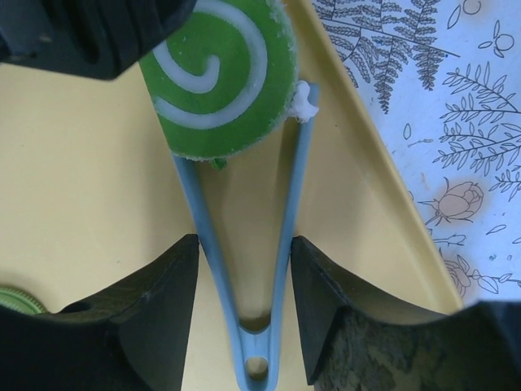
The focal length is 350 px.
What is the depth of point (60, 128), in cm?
14.4
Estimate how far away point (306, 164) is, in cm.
14.5
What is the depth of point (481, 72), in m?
0.139
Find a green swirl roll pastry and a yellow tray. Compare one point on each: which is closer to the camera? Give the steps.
Green swirl roll pastry: at (220, 72), depth ≈ 10.7 cm
Yellow tray: at (42, 208), depth ≈ 15.2 cm
Depths: 10.7 < 15.2
Closer to the camera: green swirl roll pastry
